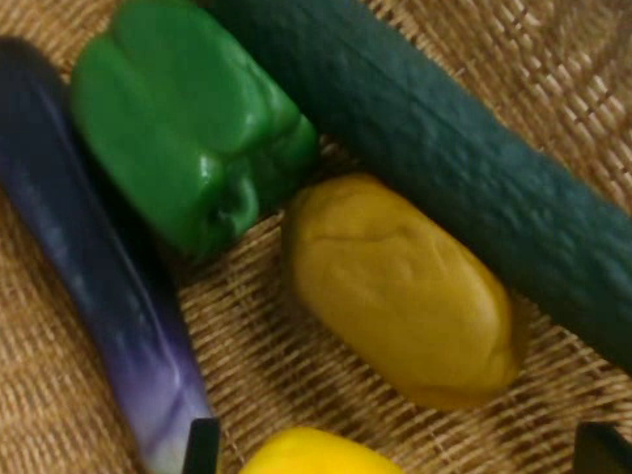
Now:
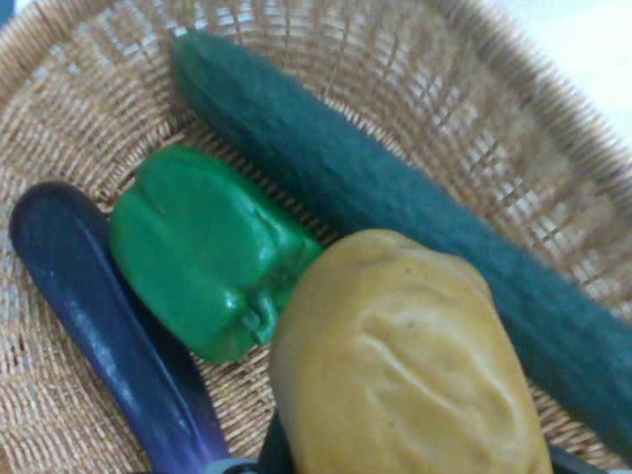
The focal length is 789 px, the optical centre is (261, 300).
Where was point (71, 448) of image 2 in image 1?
[13, 349]
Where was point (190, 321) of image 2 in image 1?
[158, 192]
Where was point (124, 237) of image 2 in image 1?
[86, 95]
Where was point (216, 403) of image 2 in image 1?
[185, 306]
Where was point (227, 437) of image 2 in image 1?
[195, 345]
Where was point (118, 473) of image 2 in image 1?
[67, 380]
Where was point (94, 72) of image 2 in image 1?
out of view
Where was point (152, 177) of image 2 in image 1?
[127, 20]
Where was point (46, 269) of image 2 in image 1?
out of view
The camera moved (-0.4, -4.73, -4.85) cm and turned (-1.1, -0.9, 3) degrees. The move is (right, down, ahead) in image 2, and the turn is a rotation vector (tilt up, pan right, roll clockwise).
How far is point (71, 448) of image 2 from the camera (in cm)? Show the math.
Same point in image 1: (13, 349)
Lens distortion: small
Without the rotation = (13, 349) rotated by (1.1, 0.9, -3) degrees = (29, 346)
Parallax in y = 346 - 448 = -102 px
Pixels from centre = 346 - 300 = 46 px
Depth = (focal length * move down - pixels from centre * move ahead) / parallax = (789 * (-4.73) - 46 * (-4.85)) / (-102) = (-3731.97 - (-223.1)) / (-102) = -3508.87 / (-102) = 34.4 cm
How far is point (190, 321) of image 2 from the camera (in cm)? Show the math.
Same point in image 1: (158, 192)
Lens distortion: small
Without the rotation = (158, 192) rotated by (1.1, 0.9, -3) degrees = (164, 182)
Parallax in y = 182 - 321 = -139 px
Pixels from centre = 182 - 300 = -118 px
Depth = (focal length * move down - pixels from centre * move ahead) / parallax = (789 * (-4.73) - (-118) * (-4.85)) / (-139) = (-3731.97 - 572.3) / (-139) = -4304.27 / (-139) = 31.0 cm
